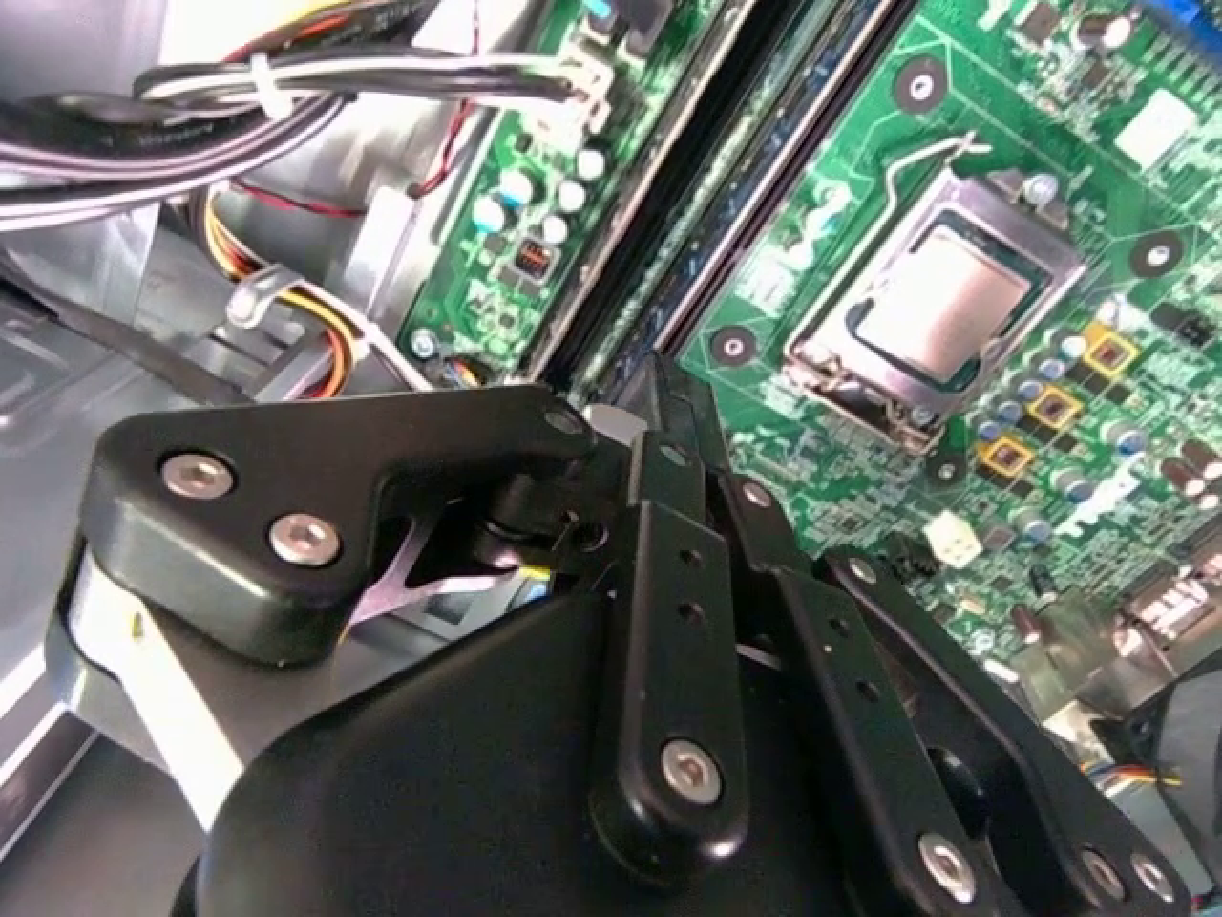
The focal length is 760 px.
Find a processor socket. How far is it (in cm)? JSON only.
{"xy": [944, 287], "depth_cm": 18.9}
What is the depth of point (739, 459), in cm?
22.7
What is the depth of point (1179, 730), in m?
0.19
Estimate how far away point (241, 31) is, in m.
0.19
